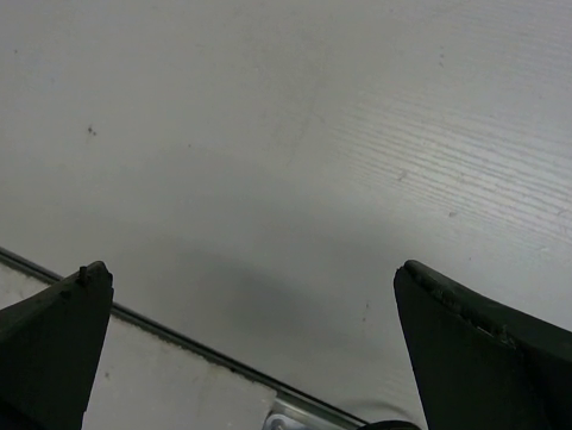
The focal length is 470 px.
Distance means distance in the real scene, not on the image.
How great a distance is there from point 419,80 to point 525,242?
4.54 inches

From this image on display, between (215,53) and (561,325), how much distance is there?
27.4cm

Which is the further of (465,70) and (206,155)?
(206,155)

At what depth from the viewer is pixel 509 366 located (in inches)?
3.35

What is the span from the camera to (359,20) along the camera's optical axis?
294 mm

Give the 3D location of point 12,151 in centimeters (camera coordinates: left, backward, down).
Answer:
(21.3, -34.7, -4.9)

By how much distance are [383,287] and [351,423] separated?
90 mm

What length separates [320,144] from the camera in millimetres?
303

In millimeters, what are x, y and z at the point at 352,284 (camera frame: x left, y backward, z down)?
(-42, -304, 44)

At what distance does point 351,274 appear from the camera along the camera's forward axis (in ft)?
0.996

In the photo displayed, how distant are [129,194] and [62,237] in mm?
65

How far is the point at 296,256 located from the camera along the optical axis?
30.9 centimetres

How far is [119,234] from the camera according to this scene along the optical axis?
0.333 meters

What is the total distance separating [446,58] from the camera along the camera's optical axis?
0.938 feet

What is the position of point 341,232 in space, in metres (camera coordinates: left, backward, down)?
(-0.035, -0.303, 0.011)

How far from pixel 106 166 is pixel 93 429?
19.6 centimetres

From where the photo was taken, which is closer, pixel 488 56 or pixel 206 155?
pixel 488 56

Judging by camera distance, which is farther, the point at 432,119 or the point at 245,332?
the point at 245,332

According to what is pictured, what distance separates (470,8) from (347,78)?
8.2cm

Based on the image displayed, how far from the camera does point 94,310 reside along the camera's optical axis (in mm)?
130

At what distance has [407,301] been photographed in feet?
0.457
